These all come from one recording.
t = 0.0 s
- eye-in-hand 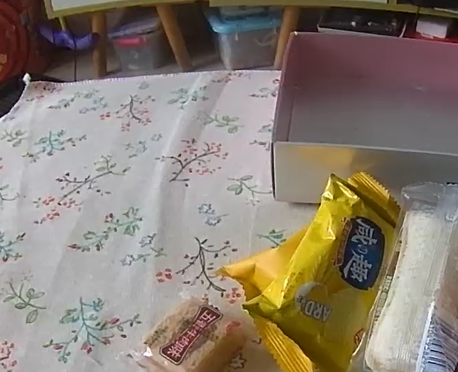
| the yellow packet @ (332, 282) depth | 21.1 cm. |
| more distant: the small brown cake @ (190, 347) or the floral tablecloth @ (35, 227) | The floral tablecloth. |
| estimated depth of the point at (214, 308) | 25.4 cm. |
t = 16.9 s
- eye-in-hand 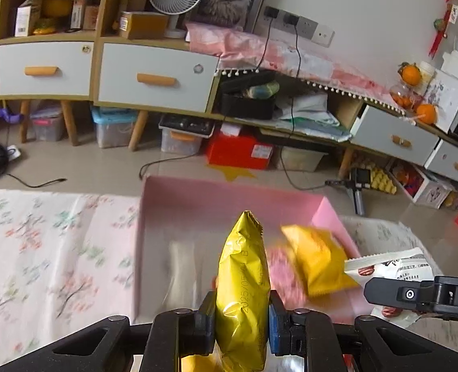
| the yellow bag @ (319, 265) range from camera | 29.9 cm. |
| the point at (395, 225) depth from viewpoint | 49.4 cm. |
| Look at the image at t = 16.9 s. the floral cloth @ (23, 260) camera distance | 25.9 cm. |
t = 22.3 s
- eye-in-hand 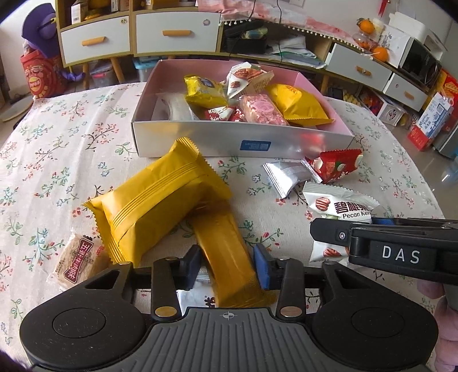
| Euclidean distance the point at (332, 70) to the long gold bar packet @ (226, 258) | 114.0 cm. |
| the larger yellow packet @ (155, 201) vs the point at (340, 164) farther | The point at (340, 164). |
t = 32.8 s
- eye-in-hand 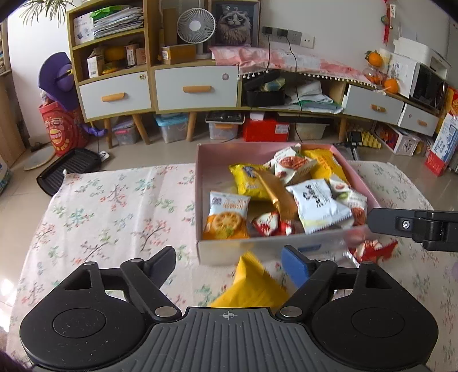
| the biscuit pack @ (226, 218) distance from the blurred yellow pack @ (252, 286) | 8.2 cm. |
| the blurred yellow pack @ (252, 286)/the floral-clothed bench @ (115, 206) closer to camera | The blurred yellow pack. |
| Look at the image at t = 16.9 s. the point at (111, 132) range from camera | 101.2 cm. |
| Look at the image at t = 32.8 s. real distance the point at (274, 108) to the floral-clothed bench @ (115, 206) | 85.7 cm. |
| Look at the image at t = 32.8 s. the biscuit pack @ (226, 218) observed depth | 23.1 cm. |
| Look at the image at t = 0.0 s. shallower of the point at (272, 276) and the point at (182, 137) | The point at (272, 276). |
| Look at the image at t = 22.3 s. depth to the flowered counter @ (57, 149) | 21.0 cm. |
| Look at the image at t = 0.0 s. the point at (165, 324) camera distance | 24.9 cm. |
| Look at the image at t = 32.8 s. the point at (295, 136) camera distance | 108.0 cm. |
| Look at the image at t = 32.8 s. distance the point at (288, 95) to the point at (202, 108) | 41.8 cm. |
